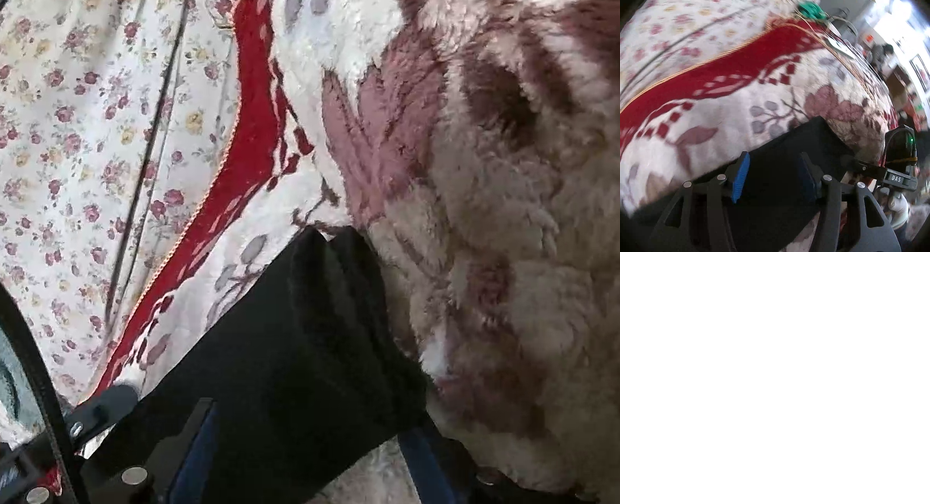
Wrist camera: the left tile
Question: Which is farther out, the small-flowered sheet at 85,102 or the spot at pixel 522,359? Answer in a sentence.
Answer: Depth comparison of the small-flowered sheet at 85,102 and the spot at pixel 522,359: the farther is the small-flowered sheet at 85,102.

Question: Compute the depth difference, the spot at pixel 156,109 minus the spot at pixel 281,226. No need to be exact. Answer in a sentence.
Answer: The spot at pixel 156,109 is farther from the camera than the spot at pixel 281,226 by 13 cm.

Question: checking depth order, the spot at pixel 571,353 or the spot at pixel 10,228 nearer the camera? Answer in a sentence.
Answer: In the comparison between the spot at pixel 571,353 and the spot at pixel 10,228, the closer to the camera is the spot at pixel 571,353.

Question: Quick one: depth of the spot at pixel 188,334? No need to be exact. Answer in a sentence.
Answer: The depth of the spot at pixel 188,334 is 26 cm.

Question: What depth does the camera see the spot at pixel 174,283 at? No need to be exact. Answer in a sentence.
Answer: The spot at pixel 174,283 has a depth from the camera of 36 cm.

